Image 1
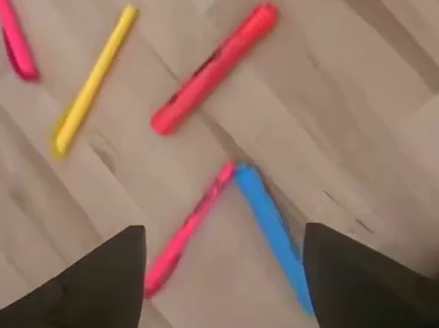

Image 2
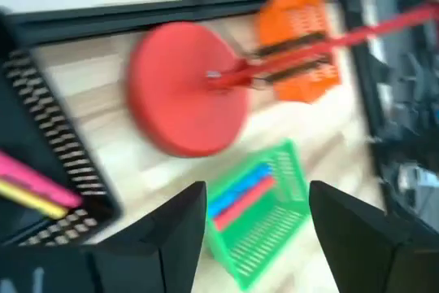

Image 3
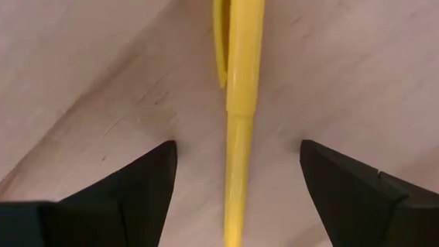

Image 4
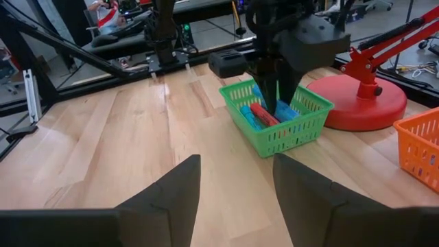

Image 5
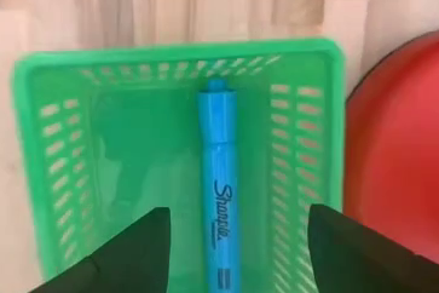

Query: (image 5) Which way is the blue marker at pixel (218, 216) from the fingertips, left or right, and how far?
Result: 0.4 cm to the left
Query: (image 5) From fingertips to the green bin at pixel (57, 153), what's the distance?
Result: approximately 7.9 cm
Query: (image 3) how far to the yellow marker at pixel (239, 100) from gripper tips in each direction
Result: 0.2 cm to the left, then 2.7 cm up, then 0.7 cm back
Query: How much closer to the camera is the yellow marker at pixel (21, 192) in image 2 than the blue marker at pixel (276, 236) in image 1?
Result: 11.1 cm
